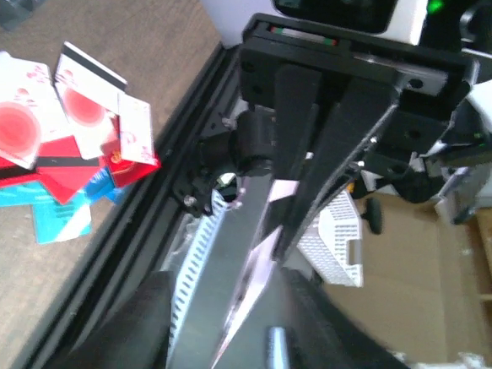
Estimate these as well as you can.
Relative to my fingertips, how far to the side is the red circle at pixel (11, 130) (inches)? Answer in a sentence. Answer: The side-to-side move that centers the gripper on the red circle at pixel (11, 130) is 7.7 in to the left.
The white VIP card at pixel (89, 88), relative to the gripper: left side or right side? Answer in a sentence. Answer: With respect to the fingers, the white VIP card at pixel (89, 88) is located on the left.
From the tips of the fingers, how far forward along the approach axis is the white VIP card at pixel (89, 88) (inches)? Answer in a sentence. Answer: Along the tool axis, the white VIP card at pixel (89, 88) sits beyond the tool tip by 12.3 in.
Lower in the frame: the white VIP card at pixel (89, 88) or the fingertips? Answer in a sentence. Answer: In the frame, the fingertips appear lower than the white VIP card at pixel (89, 88).
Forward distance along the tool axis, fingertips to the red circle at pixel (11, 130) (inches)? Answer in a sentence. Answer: Looking down the gripper's axis, the fingertips are behind the red circle at pixel (11, 130) by 8.4 in.
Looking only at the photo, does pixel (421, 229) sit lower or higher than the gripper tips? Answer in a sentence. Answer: In the photo, pixel (421, 229) appears higher than the gripper tips.
